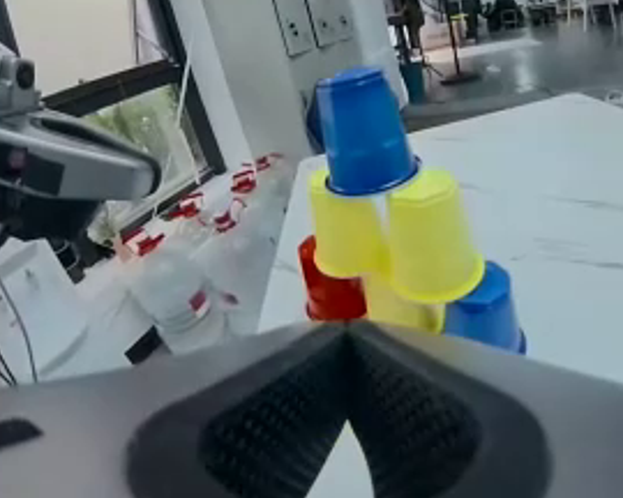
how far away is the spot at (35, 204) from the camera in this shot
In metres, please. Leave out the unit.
0.19
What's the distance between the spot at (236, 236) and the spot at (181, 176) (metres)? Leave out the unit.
1.01
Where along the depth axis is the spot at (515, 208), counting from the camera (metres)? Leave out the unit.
0.41
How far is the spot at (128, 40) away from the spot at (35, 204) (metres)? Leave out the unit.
2.08
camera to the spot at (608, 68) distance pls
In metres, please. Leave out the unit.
2.11
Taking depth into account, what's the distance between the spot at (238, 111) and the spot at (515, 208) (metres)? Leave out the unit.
1.68
